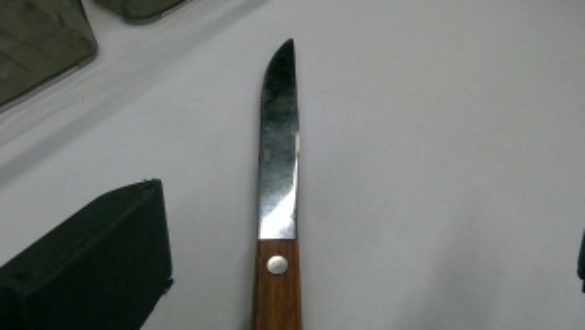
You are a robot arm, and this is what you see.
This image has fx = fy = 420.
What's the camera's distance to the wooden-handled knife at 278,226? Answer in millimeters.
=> It's 139 millimeters away.
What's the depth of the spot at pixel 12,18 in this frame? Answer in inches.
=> Its depth is about 6.3 inches.
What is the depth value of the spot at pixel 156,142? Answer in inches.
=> Estimated at 6.6 inches.
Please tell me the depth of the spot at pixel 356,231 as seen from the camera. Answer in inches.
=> The depth is 5.7 inches.
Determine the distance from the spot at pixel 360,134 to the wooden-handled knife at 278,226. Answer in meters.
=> roughly 0.057 meters
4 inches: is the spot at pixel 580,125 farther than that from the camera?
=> yes
